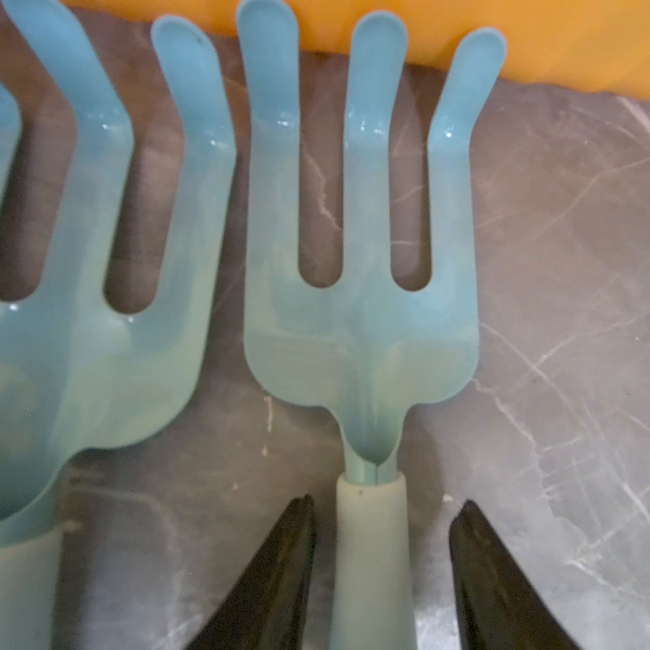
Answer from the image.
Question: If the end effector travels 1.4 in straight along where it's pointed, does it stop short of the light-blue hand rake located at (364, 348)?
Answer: no

